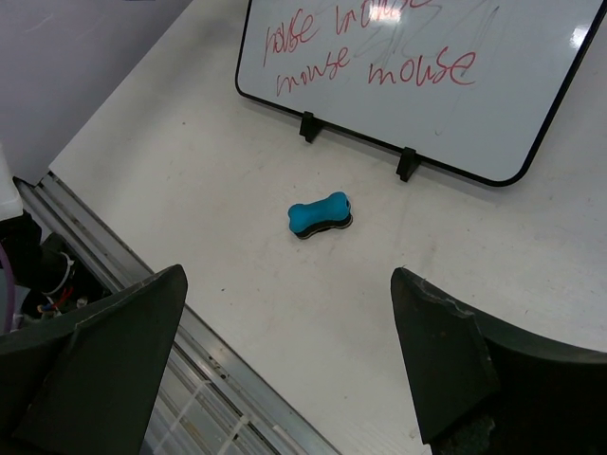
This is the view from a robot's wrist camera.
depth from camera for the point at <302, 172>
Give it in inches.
It's roughly 19.2 inches from the lens.
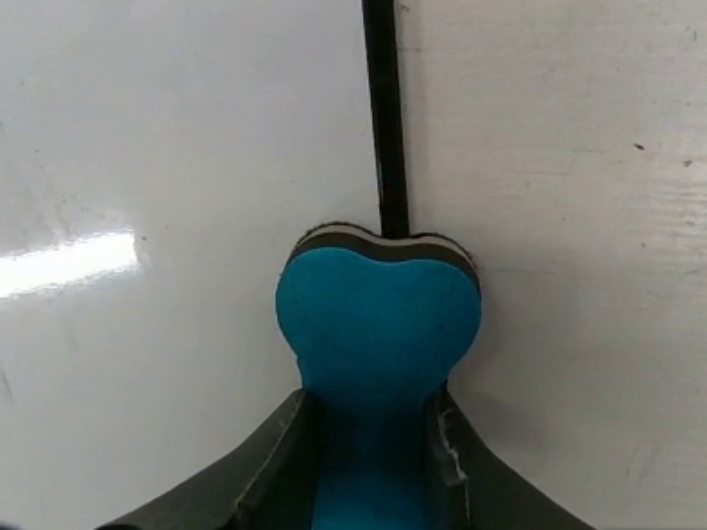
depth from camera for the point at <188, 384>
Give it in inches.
It's roughly 7.3 inches from the lens.
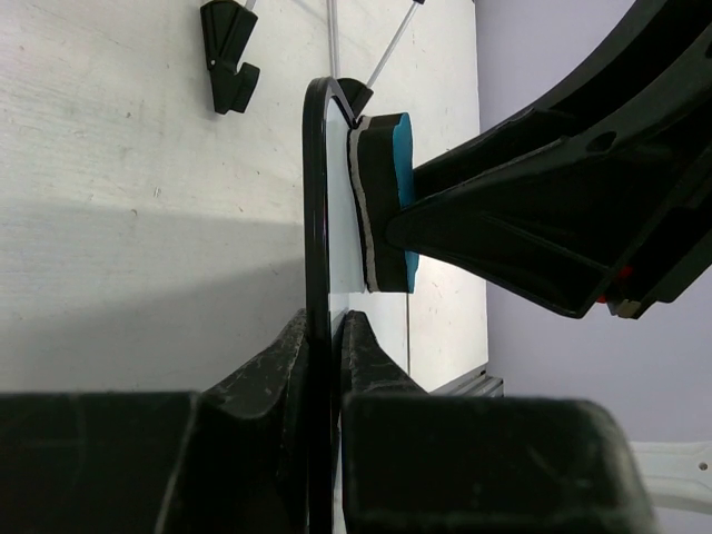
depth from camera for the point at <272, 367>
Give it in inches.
It's roughly 3.6 inches from the lens.
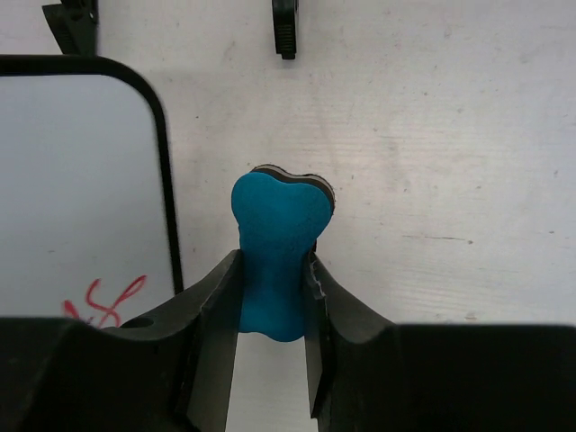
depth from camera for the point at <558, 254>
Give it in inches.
It's roughly 8.5 inches from the lens.
